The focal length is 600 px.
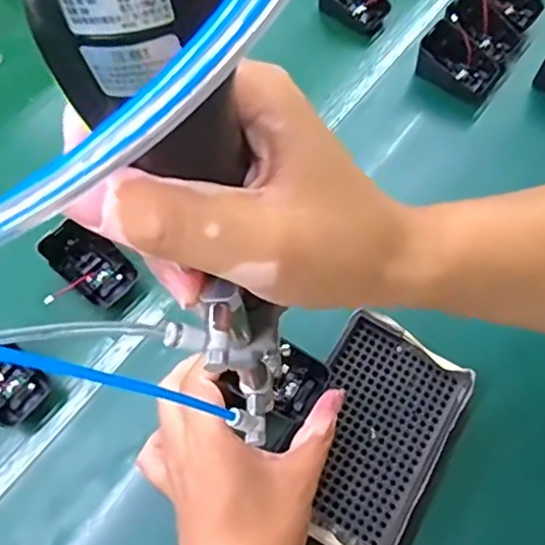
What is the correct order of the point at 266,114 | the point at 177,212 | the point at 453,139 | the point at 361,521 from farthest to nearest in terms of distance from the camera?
the point at 453,139 → the point at 361,521 → the point at 266,114 → the point at 177,212

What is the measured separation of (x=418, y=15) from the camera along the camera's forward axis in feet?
1.889

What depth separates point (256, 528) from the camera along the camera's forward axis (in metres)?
0.325

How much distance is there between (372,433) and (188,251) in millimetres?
268

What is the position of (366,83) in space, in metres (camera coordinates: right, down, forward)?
(0.087, -0.175, 0.546)

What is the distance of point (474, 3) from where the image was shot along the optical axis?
0.526m

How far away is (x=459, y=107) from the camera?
20.59 inches

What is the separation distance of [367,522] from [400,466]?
4.1 centimetres

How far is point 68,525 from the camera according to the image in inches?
15.73

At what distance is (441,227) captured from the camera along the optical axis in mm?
238

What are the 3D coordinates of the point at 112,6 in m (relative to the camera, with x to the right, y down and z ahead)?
(-0.034, -0.056, 0.126)

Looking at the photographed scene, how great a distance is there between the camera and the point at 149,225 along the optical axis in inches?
6.76

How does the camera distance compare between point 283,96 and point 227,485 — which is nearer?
point 283,96

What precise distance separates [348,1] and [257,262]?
0.466m

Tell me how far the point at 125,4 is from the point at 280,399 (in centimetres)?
30.3

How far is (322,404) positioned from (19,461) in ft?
0.692

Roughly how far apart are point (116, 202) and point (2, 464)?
0.316 metres

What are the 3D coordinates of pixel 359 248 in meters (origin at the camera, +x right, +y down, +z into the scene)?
(0.029, -0.008, 0.202)

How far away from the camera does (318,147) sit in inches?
8.10

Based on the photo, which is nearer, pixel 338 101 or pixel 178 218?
pixel 178 218

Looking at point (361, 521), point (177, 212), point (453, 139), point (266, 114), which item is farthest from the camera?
point (453, 139)

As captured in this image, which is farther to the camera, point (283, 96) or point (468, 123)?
point (468, 123)

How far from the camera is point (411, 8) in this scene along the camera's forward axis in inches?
23.03
